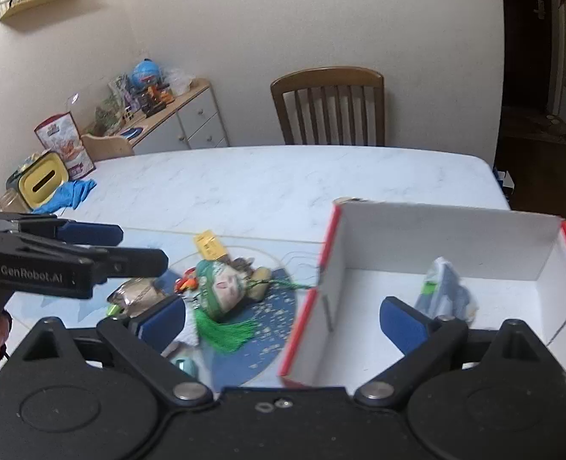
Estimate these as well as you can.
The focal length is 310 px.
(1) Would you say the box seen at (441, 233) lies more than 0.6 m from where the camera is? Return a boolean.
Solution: False
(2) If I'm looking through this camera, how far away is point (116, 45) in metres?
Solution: 1.145 m.
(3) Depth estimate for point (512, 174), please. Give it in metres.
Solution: 1.629 m.
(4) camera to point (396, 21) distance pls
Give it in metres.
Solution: 0.960 m.
